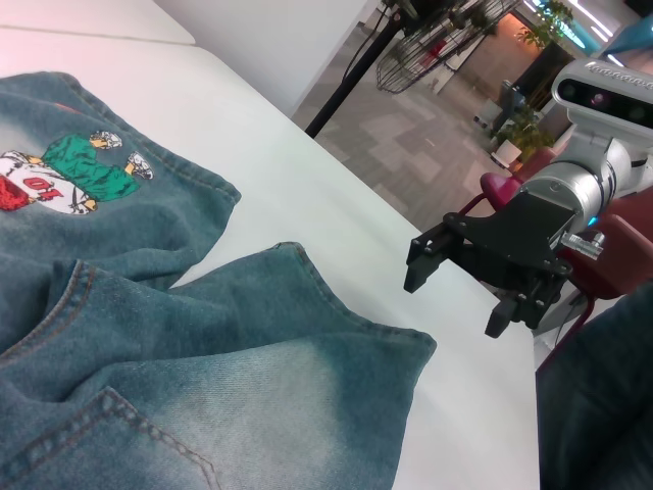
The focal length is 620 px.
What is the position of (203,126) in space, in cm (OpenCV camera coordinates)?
(-11.8, -12.5, 63.3)

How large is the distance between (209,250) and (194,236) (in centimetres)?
2.0

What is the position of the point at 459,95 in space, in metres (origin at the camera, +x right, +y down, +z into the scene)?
(1.127, -1.236, 5.031)

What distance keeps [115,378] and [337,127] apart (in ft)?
9.471

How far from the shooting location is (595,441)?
0.719m

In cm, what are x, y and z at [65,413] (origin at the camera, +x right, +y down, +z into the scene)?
(-9.8, 6.4, 24.3)

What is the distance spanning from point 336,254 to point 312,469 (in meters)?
0.288

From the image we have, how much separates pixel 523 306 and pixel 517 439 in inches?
7.80

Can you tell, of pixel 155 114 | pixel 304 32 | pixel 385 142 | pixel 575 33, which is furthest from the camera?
pixel 575 33

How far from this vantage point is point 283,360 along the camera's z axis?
0.365m

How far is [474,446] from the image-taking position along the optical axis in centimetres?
48.0

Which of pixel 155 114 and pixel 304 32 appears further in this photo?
pixel 304 32

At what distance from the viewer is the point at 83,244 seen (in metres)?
0.348

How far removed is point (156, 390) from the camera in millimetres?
282

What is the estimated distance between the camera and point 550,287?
1.282 feet

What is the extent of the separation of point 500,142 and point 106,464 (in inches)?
196.40

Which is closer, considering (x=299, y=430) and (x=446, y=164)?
(x=299, y=430)

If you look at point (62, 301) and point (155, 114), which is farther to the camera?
point (155, 114)

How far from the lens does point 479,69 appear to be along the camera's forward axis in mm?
4922

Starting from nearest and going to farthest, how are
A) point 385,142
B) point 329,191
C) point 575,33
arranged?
point 329,191 < point 385,142 < point 575,33

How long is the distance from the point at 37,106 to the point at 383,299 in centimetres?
33.0

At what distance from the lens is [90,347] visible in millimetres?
264

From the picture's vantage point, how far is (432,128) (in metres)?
4.383
